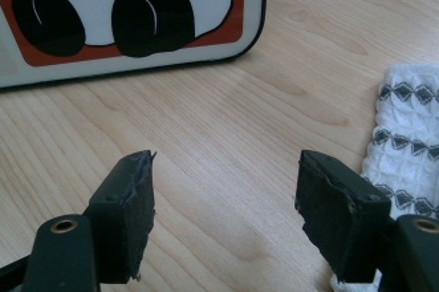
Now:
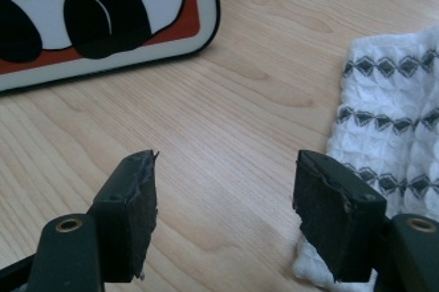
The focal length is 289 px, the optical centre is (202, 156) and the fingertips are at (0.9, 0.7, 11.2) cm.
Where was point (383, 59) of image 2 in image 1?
[422, 86]
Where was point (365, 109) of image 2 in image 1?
[401, 133]
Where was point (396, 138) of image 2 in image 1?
[430, 163]
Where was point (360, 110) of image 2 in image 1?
[397, 134]
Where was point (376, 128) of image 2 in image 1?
[411, 152]
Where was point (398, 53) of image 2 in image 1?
[437, 82]
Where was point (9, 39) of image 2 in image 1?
[53, 32]
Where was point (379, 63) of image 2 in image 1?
[418, 89]
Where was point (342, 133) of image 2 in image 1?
[380, 155]
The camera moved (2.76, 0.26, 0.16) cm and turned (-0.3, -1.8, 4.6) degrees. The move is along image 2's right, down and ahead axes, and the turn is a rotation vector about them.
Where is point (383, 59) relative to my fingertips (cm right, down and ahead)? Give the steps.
Match in image 1: (422, 86)
Lens distortion: small
Corrected for the turn = (422, 86) rotated by (0.3, 1.8, -4.6) degrees = (430, 64)
Disparity in x = 430 - 383 = 47 px
Pixels from centre = 430 - 202 = 228 px
Depth = (focal length * move right - pixels from centre * move ahead) / disparity = (289 * 2.76 - 228 * 0.16) / 47 = (797.64 - 36.48) / 47 = 761.16 / 47 = 16.2 cm
Right of the camera ≈ 10.3 cm
Down from the camera ≈ -5.5 cm
Offset = (right, down, depth) - fingertips = (10.3, -5.5, 16.2) - (0.9, 0.7, 11.2) = (9.4, -6.2, 5.0) cm
Between the fingers? no
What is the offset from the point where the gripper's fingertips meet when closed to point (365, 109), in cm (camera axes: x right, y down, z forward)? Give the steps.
Match in image 1: (401, 133)
Lens distortion: small
Corrected for the turn = (401, 133) rotated by (0.3, 1.8, -4.6) degrees = (412, 114)
Disparity in x = 412 - 365 = 47 px
Pixels from centre = 412 - 202 = 210 px
Depth = (focal length * move right - pixels from centre * move ahead) / disparity = (289 * 2.76 - 210 * 0.16) / 47 = (797.64 - 33.6) / 47 = 764.04 / 47 = 16.3 cm
Right of the camera = (x - centre x) * depth / focal length = (365 - 202) * 16.3 / 289 = 9.2 cm
Down from the camera = (y - centre y) * depth / focal length = (109 - 156) * 16.3 / 289 = -2.7 cm
Offset = (right, down, depth) - fingertips = (9.2, -2.7, 16.3) - (0.9, 0.7, 11.2) = (8.3, -3.4, 5.1) cm
Between the fingers? no
